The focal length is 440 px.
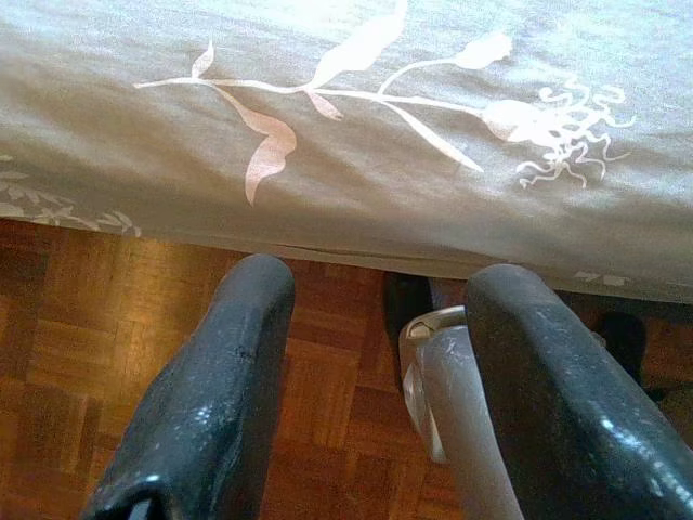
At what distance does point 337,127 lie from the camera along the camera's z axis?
0.22 m

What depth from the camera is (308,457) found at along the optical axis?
0.71 metres

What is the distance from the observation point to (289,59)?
213mm

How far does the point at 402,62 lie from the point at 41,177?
213 mm

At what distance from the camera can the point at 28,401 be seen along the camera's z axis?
72.7cm

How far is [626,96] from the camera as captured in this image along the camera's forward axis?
0.21 metres

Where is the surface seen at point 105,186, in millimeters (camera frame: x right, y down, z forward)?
(-141, -43, 250)

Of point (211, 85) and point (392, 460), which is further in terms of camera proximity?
point (392, 460)

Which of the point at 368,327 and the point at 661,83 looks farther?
the point at 368,327

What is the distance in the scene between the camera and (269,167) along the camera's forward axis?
9.01 inches

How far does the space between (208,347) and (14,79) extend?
9.54 inches

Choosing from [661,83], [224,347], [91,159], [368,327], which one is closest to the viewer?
[224,347]

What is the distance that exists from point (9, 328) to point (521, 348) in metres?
0.88

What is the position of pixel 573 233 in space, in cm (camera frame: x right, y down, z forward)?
(11.4, -1.4, 22.5)

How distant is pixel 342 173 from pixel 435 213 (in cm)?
5.3

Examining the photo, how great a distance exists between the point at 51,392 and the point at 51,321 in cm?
12.2

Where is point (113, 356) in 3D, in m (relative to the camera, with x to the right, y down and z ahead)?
(-0.391, 0.156, 0.718)

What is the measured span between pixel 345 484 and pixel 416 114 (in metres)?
0.66

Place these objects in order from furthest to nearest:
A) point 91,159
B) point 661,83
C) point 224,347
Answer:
point 91,159
point 661,83
point 224,347

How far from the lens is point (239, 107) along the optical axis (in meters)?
0.22

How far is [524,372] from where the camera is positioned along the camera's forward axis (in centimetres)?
7.3

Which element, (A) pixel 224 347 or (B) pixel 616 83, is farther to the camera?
(B) pixel 616 83

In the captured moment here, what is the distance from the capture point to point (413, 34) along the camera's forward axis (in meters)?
0.21
